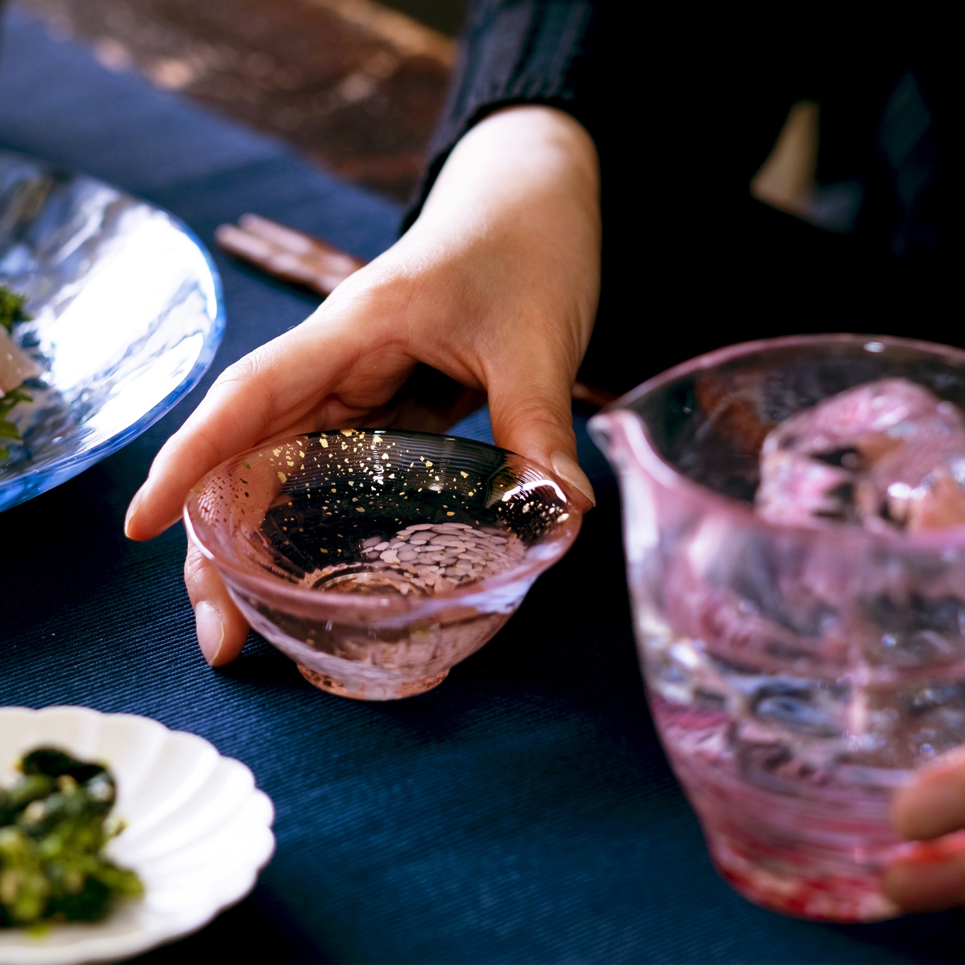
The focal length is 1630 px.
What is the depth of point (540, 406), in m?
0.394
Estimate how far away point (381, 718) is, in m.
0.348
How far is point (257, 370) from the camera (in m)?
0.389
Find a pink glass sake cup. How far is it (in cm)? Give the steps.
Pixel: (378, 551)
Endpoints: (202, 548), (569, 545)
Apparent size = √((569 − 202)² + (548 − 545)²) = 367 px
True size ≈ 8.2 cm
Distance from the camera = focal length × true size / apparent size = 1630 × 8.2 / 367 = 36.4 cm
